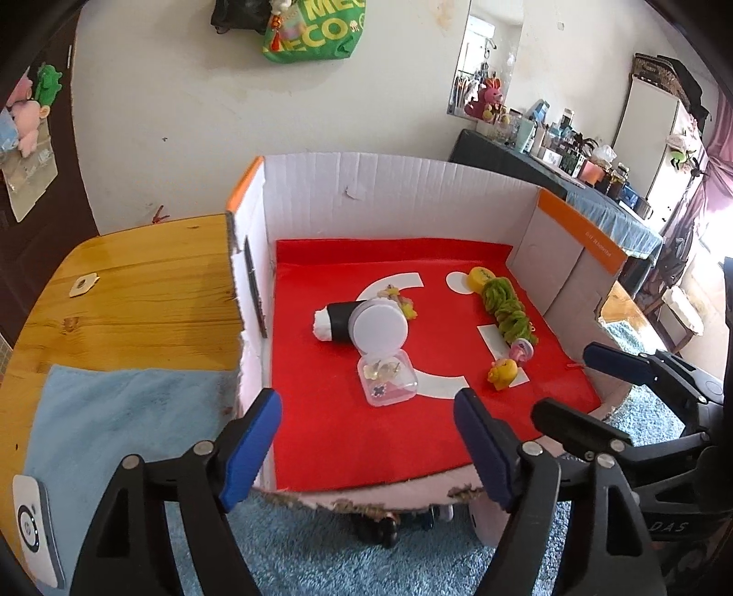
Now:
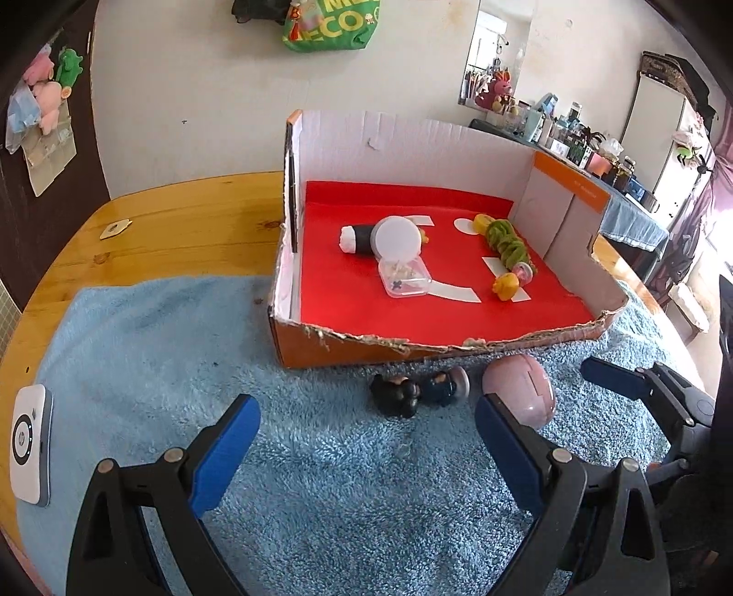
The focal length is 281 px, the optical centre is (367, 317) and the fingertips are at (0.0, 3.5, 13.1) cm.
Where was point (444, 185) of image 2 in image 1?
[435, 234]
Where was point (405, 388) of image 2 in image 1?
[384, 525]
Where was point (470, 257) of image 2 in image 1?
[464, 329]
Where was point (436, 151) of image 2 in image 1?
[426, 195]
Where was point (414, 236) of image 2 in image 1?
[398, 325]
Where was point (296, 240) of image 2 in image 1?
[264, 325]
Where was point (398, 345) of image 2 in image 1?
[373, 510]
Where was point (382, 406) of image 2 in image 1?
[362, 534]
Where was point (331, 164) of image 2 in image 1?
[303, 218]
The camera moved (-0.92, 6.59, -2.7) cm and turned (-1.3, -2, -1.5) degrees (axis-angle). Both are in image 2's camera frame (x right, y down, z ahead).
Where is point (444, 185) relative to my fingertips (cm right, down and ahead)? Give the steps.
In image 1: (435, 234)
Lens distortion: too large to triangulate
Depth by eye ~ 29.3 cm
Right of the camera ~ 9.0 cm
Down from the camera ~ -15.4 cm
Offset = (right, down, depth) - fingertips = (9.0, -15.4, 29.3) - (0.0, 3.5, 13.1) = (9.0, -18.9, 16.2) cm
Would the fingertips close on that exact spot? no
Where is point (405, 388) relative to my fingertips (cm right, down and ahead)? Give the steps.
In image 1: (384, 525)
Lens distortion: too large to triangulate
Depth by eye ~ 14.1 cm
Right of the camera = (x - centre x) * depth / focal length = (405 - 367) * 14.1 / 281 = 1.9 cm
Down from the camera = (y - centre y) * depth / focal length = (388 - 317) * 14.1 / 281 = 3.6 cm
Offset = (right, down, depth) - fingertips = (1.9, 3.6, 14.1) - (0.0, 3.5, 13.1) = (1.9, 0.1, 1.0) cm
Would the fingertips close on that exact spot? maybe
